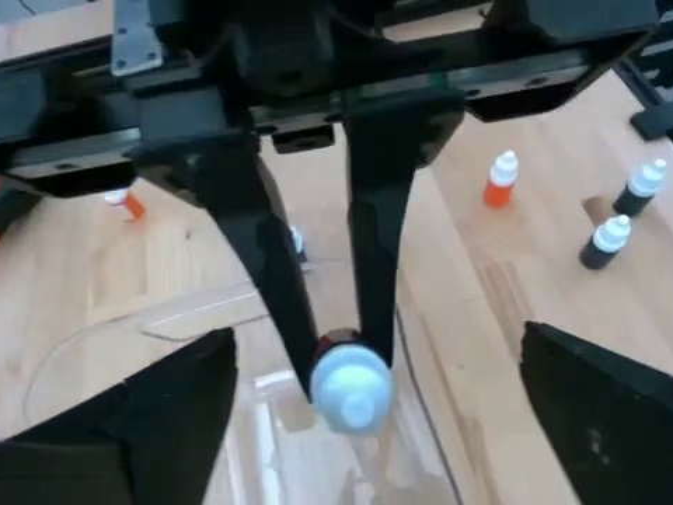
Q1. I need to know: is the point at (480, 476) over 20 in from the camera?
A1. No

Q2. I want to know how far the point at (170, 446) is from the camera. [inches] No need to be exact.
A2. 3 in

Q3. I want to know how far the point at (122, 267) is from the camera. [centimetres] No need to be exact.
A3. 34 cm

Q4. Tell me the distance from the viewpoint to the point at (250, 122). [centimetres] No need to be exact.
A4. 11 cm

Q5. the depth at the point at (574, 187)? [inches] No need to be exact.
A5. 13 in

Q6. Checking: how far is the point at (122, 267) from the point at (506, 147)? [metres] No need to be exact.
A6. 0.31 m

